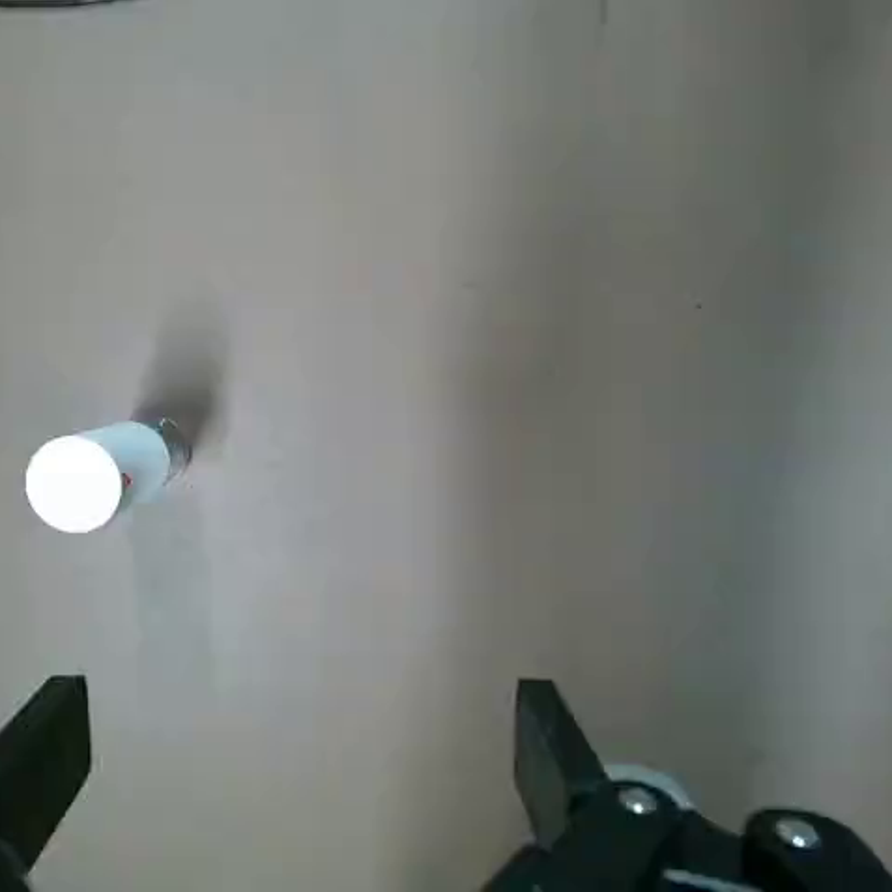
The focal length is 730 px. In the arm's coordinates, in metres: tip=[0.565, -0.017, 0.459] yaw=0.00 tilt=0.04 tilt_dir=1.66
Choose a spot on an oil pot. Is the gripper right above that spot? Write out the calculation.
Oil pot: pixel (92, 475)
Where the gripper would land: (347, 466)
Gap right in the image ≈ -0.152 m
Gap up in the image ≈ 0.014 m
Image right, in the arm's axes = (cos(yaw), sin(yaw)) = (cos(0.00), sin(0.00)) = (1.000, 0.000)
Image up, in the arm's axes = (-sin(yaw), cos(yaw)) = (0.000, 1.000)
Move = gap right × image right + gap up × image up = -0.152 × (1.000, 0.000) + 0.014 × (0.000, 1.000) = (-0.152, 0.014) m
Goal = tip + move = (0.565, -0.017) + (-0.152, 0.014) = (0.413, -0.003) m
Distance to move = √((-0.152)² + 0.014²) = 0.153 m
Lined up (within 0.02 m)? 0.153 ≥ 0.02, so no
